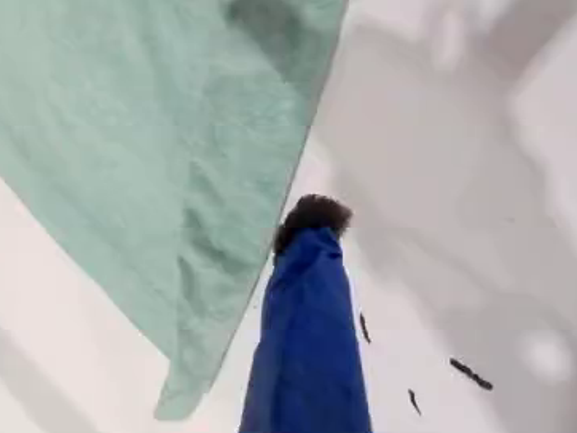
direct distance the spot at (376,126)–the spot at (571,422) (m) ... 0.106
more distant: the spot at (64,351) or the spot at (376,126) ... spot at (64,351)
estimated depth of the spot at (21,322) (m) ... 0.387
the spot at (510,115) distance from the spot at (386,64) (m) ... 0.039
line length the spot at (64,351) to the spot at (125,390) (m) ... 0.040
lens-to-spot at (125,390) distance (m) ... 0.358
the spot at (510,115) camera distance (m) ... 0.219
